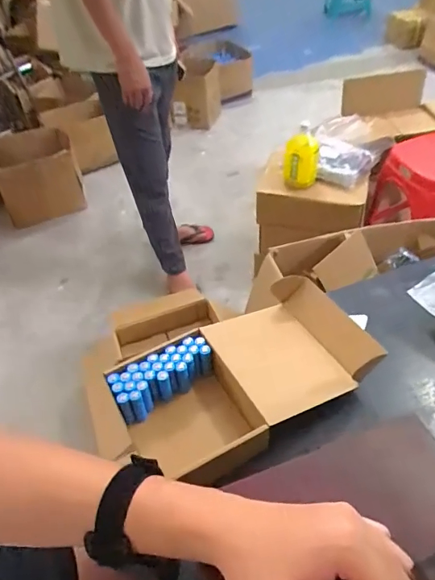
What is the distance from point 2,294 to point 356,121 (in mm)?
1484

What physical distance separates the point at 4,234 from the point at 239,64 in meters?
1.531

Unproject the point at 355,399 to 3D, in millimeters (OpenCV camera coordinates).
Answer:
(174, 139, 564)

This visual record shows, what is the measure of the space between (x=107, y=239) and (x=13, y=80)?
95.8cm

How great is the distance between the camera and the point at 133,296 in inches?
65.52

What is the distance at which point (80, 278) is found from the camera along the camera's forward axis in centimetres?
176.8

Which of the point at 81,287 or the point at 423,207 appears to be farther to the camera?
the point at 81,287

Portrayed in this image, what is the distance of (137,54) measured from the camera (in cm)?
126.3

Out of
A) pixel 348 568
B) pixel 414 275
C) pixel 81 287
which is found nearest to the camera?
pixel 348 568

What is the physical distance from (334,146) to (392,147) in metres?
0.214

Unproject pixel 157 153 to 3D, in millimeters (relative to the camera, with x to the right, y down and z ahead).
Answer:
(-194, -441, 1447)

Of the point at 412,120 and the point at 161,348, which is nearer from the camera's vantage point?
the point at 161,348

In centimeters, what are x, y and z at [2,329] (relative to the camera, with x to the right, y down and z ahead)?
(-75.2, 13.7, 156.9)

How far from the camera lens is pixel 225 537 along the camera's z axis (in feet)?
0.920

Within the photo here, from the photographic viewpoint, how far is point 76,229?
1839mm

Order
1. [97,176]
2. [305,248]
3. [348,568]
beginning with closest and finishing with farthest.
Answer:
[348,568] < [305,248] < [97,176]

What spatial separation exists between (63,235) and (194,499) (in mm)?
1676

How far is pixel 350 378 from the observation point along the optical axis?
0.535m

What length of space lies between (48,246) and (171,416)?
145.2cm

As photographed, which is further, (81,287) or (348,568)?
(81,287)

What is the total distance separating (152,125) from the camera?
137.0cm

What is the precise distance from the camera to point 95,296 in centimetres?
168.4

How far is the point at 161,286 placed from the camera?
1.714 m
